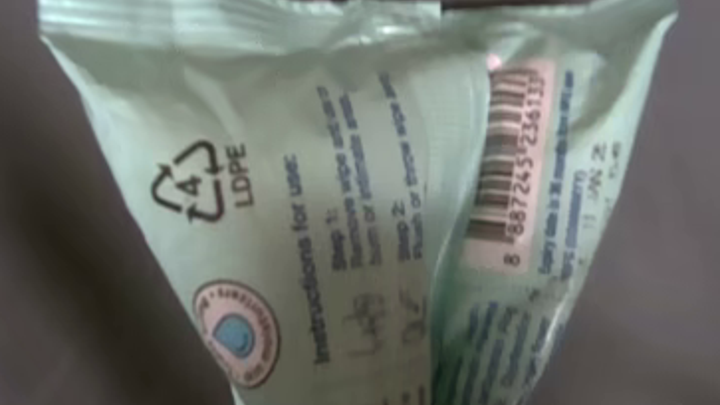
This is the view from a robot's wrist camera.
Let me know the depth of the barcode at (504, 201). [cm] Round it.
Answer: 9 cm
